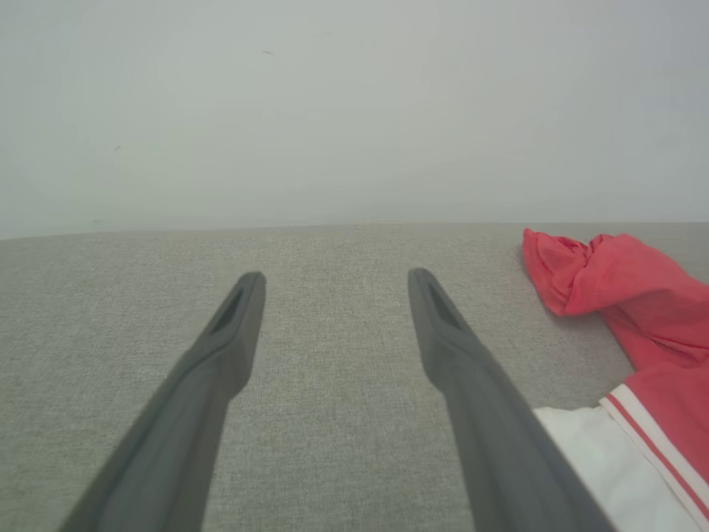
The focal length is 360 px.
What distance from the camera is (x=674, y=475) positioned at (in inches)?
6.73

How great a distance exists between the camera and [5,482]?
16.6 centimetres

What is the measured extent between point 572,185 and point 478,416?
65.1 cm

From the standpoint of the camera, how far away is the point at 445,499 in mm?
171

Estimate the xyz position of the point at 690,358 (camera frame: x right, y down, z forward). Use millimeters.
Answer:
(218, 60, 229)

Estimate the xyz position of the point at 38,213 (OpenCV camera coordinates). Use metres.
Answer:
(-0.458, -0.076, 0.509)

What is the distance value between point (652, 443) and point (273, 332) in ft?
0.737

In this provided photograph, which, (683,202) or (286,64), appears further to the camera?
(683,202)

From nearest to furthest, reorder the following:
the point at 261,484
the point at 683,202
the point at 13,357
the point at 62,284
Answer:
1. the point at 261,484
2. the point at 13,357
3. the point at 62,284
4. the point at 683,202

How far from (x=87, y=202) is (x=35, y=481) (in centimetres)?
45.7

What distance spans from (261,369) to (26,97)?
48.6 cm

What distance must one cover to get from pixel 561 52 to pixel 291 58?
36.5cm

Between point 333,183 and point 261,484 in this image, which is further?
point 333,183

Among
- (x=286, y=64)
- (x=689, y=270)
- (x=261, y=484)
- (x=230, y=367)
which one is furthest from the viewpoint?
(x=286, y=64)

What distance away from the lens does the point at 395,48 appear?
0.451 meters

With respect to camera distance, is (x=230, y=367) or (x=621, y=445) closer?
(x=230, y=367)

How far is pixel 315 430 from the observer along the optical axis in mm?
196

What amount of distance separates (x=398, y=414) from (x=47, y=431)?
0.617 feet

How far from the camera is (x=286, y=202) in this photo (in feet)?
1.791

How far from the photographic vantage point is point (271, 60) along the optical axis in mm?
441

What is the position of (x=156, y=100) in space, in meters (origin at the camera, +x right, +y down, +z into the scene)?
(-0.252, -0.210, 0.450)

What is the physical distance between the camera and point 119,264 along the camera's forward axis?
322 millimetres

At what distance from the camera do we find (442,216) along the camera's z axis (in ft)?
1.944
